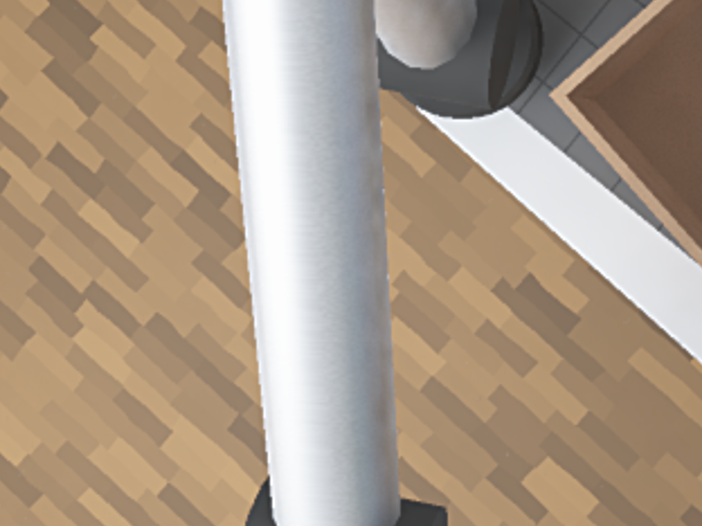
> Guess how far pixel (399,201) is from the lens.
Somewhere near 1.98 metres.
> How far from the camera would you say pixel (424,452) is?
Around 1.99 metres.
> Is it pixel (199,162) or pixel (340,23) that's closer to the camera?
Pixel (340,23) sits closer.
> If I'm looking through this camera, how far away is pixel (419,363)?
The depth is 1.99 metres.
> Quick one: how much further out is pixel (140,356) than pixel (336,228)?
Around 1.35 metres deeper.
> Based on this photo, what's the distance between pixel (140,356) and pixel (199,162)?
About 0.25 metres.
